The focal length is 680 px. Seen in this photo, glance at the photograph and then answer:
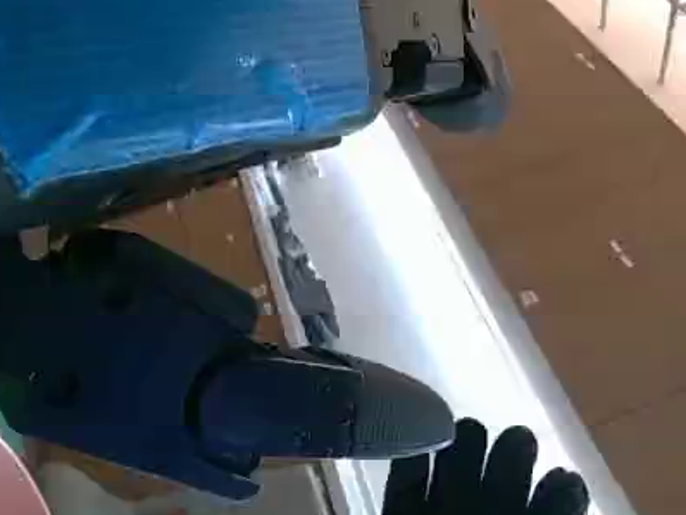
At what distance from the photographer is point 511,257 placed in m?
2.376

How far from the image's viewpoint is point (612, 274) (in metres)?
2.221

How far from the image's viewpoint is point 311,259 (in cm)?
284.5

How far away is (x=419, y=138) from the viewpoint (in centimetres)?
289.1

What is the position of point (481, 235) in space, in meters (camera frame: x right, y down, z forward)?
(0.511, -0.082, 2.464)

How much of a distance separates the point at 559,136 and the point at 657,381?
43.72 inches

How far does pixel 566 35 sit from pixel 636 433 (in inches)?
78.24

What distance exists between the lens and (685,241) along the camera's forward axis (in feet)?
7.318

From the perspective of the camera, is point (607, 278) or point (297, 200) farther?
point (297, 200)

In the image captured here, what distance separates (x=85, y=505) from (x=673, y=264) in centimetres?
187.5

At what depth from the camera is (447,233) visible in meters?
2.651

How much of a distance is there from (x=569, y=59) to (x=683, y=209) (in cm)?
100.5

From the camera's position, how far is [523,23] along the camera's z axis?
10.669ft

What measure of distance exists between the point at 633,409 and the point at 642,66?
1.938 metres

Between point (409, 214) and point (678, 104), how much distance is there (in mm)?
1328

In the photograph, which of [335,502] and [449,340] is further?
[449,340]

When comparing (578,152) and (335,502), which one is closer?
(335,502)

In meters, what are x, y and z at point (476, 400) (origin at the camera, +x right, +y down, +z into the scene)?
(0.456, 0.488, 2.277)

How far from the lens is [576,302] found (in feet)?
7.214

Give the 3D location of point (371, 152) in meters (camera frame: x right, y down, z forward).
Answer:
(0.140, -0.503, 3.248)

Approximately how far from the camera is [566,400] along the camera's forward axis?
2.046 meters
